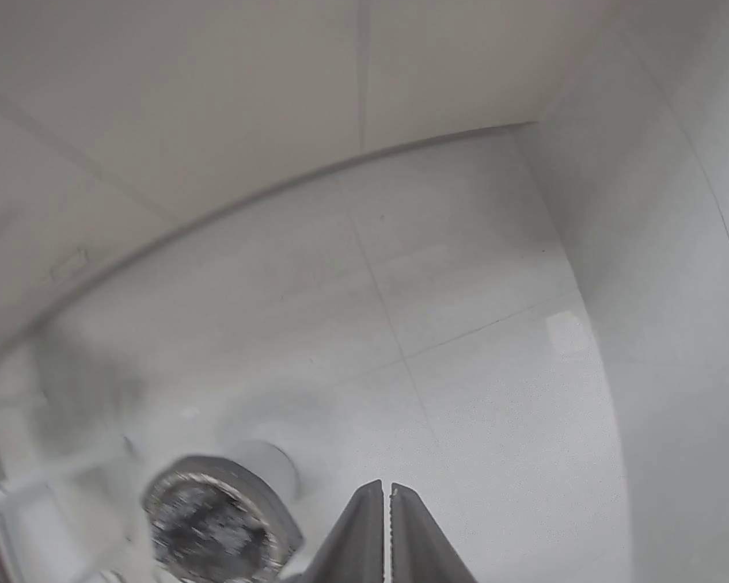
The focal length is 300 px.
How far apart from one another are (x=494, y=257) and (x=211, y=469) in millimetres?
691

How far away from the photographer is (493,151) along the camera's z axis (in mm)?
703

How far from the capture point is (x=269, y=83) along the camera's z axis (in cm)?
32.9

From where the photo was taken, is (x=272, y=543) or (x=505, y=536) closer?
(x=272, y=543)

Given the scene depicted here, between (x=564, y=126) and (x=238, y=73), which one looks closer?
(x=238, y=73)

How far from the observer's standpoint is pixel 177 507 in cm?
35.1

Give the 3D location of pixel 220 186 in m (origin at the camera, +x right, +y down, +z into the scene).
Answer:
(-0.252, -0.189, 0.493)

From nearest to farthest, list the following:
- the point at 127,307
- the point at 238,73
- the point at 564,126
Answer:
1. the point at 238,73
2. the point at 564,126
3. the point at 127,307

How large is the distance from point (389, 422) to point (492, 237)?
1.585 ft

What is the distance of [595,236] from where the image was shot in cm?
55.0

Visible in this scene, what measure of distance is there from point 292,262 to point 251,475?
1.396ft

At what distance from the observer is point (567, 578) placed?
1.636 ft

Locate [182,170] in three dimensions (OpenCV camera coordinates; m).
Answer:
(-0.280, -0.192, 0.414)

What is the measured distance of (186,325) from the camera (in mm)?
624

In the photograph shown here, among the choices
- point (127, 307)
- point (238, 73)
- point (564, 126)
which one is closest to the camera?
point (238, 73)

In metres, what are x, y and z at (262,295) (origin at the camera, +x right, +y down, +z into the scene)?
(-0.219, 0.005, 0.633)

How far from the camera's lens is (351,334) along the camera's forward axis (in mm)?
624

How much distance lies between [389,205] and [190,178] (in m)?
0.405

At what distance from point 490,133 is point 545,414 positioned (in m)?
0.726

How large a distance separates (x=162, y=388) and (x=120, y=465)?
278 millimetres

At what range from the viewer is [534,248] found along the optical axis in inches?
26.21

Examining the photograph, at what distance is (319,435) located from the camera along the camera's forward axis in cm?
59.1
